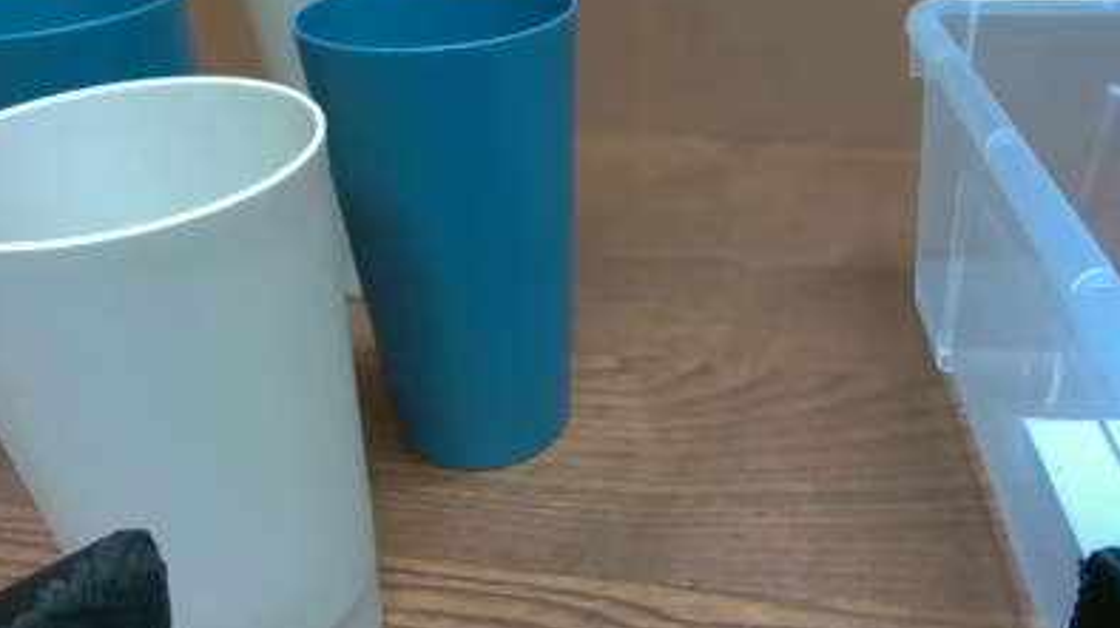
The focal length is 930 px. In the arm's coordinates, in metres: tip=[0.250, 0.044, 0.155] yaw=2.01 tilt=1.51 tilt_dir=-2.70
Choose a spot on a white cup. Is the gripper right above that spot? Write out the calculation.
White cup: pixel (191, 308)
Where the gripper would land: below the picture
Offset right in the picture: about -0.086 m
Offset up in the picture: about 0.087 m
Picture right, in the arm's axes = (cos(yaw), sin(yaw)) = (cos(2.01), sin(2.01)) = (-0.425, 0.905)
Picture up, in the arm's axes = (-sin(yaw), cos(yaw)) = (-0.905, -0.425)
Move = offset right * picture right + offset up * picture up = -0.086 * (-0.425, 0.905) + 0.087 * (-0.905, -0.425) = (-0.042, -0.115) m
New position = tip + move = (0.250, 0.044) + (-0.042, -0.115) = (0.208, -0.071) m
Distance to move = sqrt((-0.042)^2 + (-0.115)^2) = 0.122 m
Lined up (within 0.02 m)? 0.122 >= 0.02, so no
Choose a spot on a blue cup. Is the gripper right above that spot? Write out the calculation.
Blue cup: pixel (439, 49)
Where the gripper would land: below the picture
Offset right in the picture: about -0.052 m
Offset up in the picture: about 0.183 m
Picture right, in the arm's axes = (cos(yaw), sin(yaw)) = (cos(2.01), sin(2.01)) = (-0.425, 0.905)
Picture up, in the arm's axes = (-sin(yaw), cos(yaw)) = (-0.905, -0.425)
Move = offset right * picture right + offset up * picture up = -0.052 * (-0.425, 0.905) + 0.183 * (-0.905, -0.425) = (-0.144, -0.125) m
New position = tip + move = (0.250, 0.044) + (-0.144, -0.125) = (0.106, -0.081) m
Distance to move = sqrt((-0.144)^2 + (-0.125)^2) = 0.191 m
Lined up (within 0.02 m)? 0.191 >= 0.02, so no
